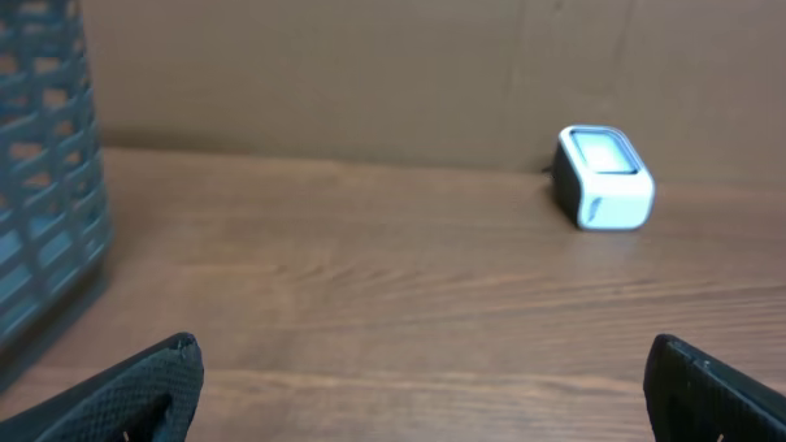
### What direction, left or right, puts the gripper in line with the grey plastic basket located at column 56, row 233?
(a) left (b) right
a

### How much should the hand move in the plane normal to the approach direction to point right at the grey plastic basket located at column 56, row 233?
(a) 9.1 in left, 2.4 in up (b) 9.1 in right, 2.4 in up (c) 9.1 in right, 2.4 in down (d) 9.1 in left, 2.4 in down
d

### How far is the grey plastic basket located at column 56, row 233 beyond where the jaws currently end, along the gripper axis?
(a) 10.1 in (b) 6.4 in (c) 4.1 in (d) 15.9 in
b

